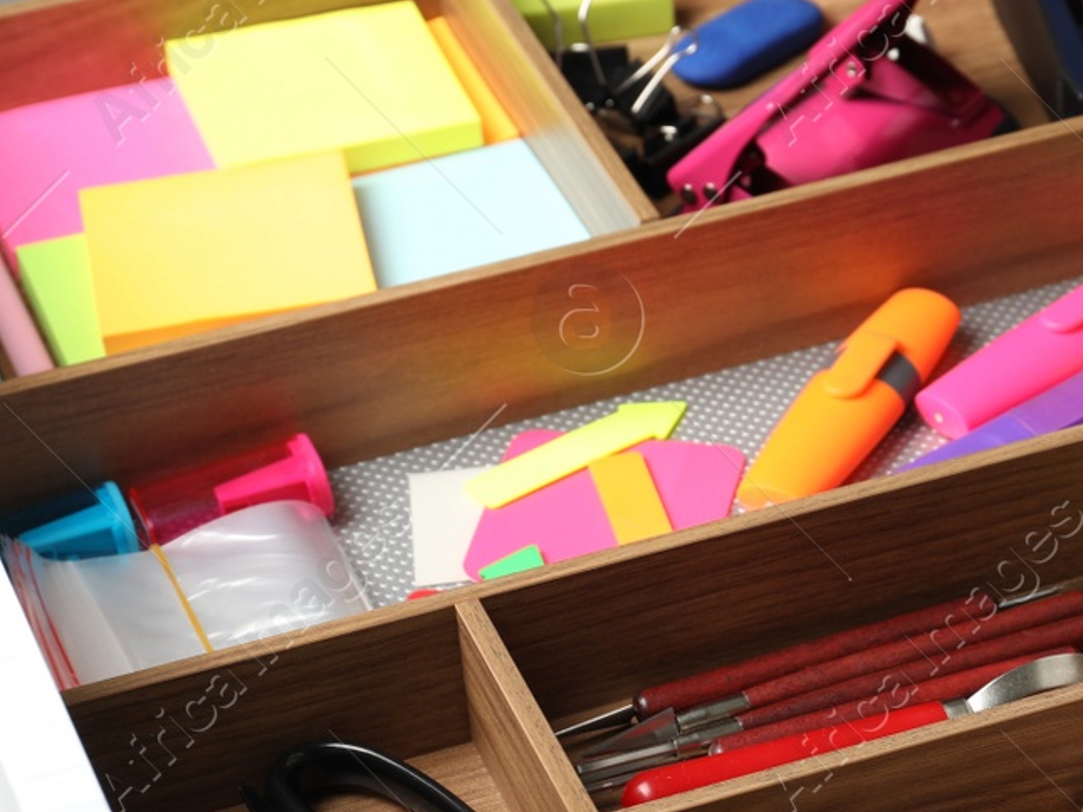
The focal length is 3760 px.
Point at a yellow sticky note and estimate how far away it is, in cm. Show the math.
Location: (328, 88)
Edges: (178, 86), (474, 101)
Apparent size = sqrt((474 - 178)**2 + (101 - 86)**2) = 296 px
True size ~ 7.9 cm
Distance = focal length * true size / apparent size = 3760 * 7.9 / 296 = 100.4 cm
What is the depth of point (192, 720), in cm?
78.6
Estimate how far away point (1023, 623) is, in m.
0.83
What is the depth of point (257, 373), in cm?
87.8
